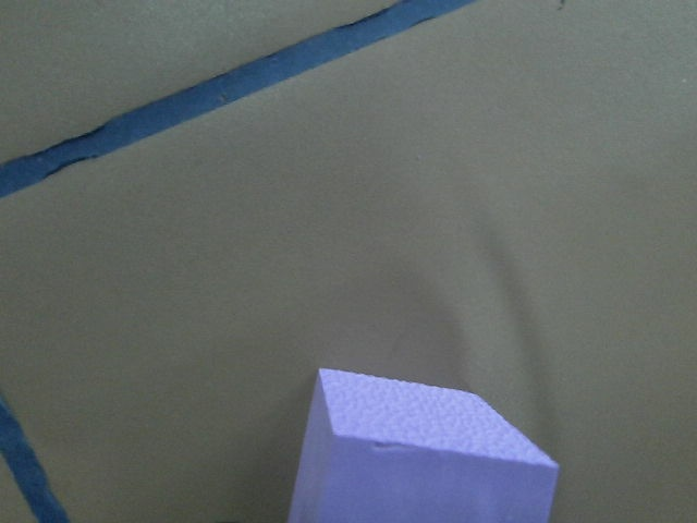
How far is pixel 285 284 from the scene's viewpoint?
0.598 ft

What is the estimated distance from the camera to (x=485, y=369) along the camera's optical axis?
0.192 m

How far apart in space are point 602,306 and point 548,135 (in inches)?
2.75

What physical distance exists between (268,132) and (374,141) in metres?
0.038

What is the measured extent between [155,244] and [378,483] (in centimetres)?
11.0

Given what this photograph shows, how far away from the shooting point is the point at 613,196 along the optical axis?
0.640 feet

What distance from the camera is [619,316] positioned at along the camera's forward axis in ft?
0.649

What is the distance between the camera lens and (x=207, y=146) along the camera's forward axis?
177mm

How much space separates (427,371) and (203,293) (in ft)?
0.287

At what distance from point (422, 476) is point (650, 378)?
127 mm

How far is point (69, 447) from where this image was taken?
17.6cm

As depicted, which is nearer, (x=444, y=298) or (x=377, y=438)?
(x=377, y=438)

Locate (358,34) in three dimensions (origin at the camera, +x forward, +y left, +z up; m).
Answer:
(0.181, -0.003, 0.081)

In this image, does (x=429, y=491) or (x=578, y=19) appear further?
(x=578, y=19)

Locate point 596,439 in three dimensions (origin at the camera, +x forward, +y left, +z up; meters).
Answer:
(0.199, -0.097, -0.071)

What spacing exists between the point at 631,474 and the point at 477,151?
5.63 inches

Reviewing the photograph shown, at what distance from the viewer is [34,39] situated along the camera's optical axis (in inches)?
6.64

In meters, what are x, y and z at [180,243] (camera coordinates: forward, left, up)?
(0.177, 0.060, 0.006)

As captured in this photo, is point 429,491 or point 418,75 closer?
point 429,491

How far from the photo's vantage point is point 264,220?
0.180 metres

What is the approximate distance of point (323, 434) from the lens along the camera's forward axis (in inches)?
5.45

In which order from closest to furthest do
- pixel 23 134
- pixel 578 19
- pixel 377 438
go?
pixel 377 438 < pixel 23 134 < pixel 578 19

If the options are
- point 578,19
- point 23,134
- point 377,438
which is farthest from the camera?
point 578,19
